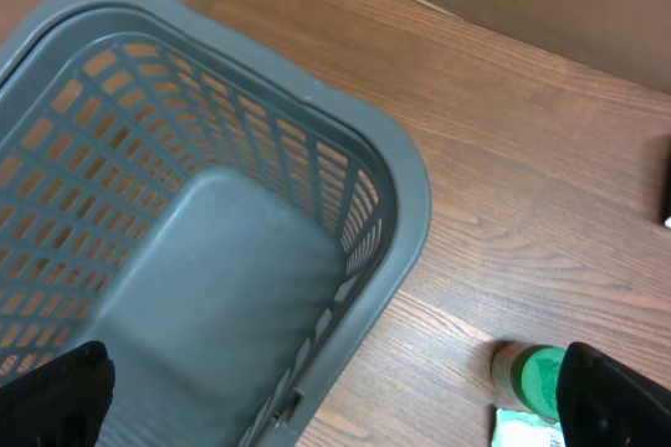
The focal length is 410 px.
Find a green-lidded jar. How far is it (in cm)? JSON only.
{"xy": [526, 365], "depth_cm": 37.7}
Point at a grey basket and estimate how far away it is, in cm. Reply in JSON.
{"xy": [174, 199], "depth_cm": 50.3}
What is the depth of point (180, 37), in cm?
27.0
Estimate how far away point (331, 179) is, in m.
0.325
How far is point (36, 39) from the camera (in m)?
0.267
